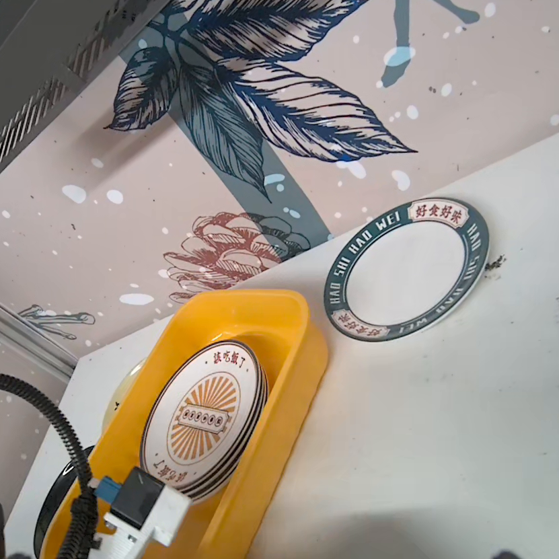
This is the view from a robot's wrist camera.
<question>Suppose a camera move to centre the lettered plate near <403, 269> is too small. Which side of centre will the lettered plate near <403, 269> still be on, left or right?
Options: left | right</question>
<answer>right</answer>
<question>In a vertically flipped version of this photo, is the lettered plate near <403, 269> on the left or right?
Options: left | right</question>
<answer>right</answer>
